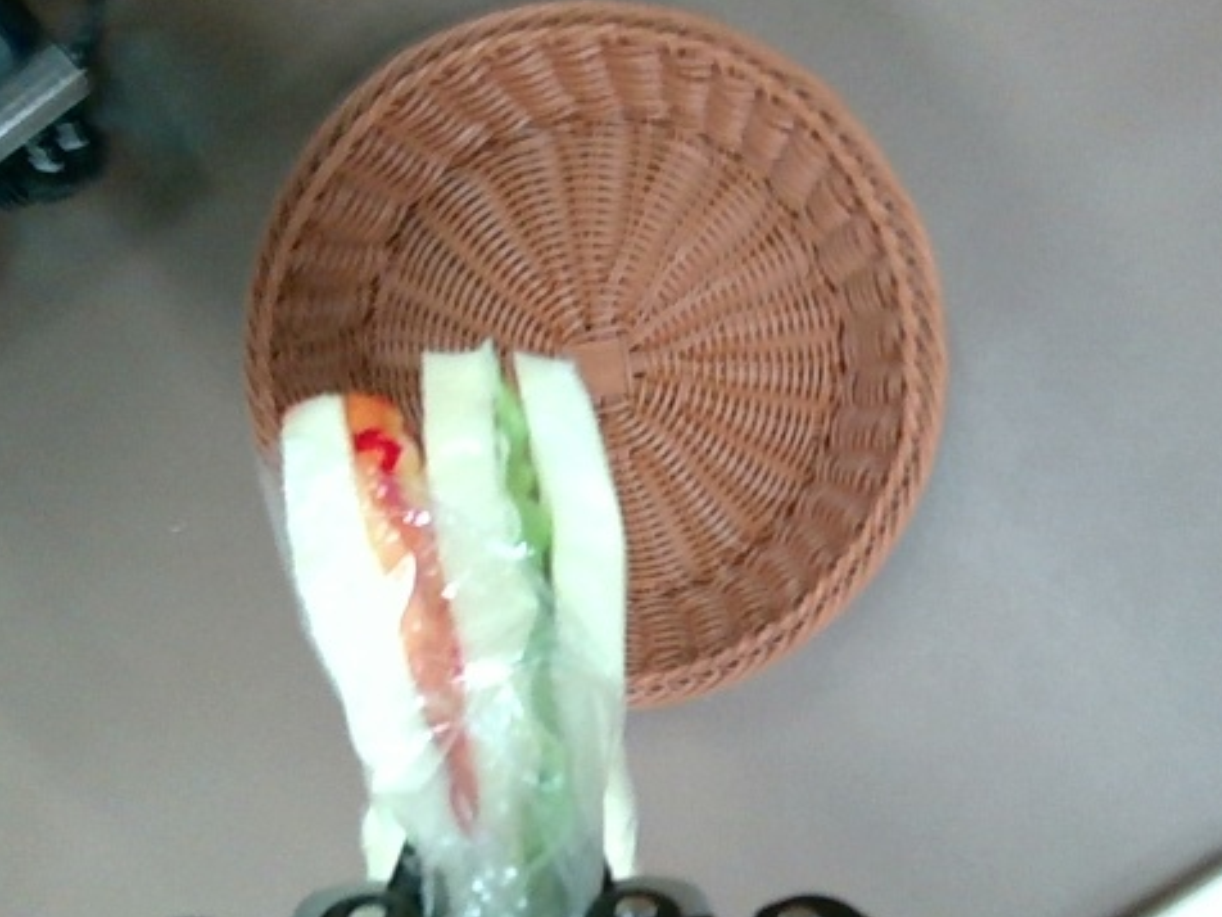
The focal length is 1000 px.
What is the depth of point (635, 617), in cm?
46.5
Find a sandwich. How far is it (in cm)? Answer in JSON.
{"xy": [463, 628], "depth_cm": 15.0}
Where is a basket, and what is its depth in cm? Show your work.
Position in the image: (697, 193)
Edge pixels: (326, 122), (910, 515)
Size in the image = √((910 - 326)² + (515 - 122)²) = 704 px
True size ≈ 28.7 cm
Distance = focal length × true size / size in the image = 1000 × 28.7 / 704 = 40.8 cm
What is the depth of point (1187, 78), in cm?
42.3
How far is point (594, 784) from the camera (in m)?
0.143
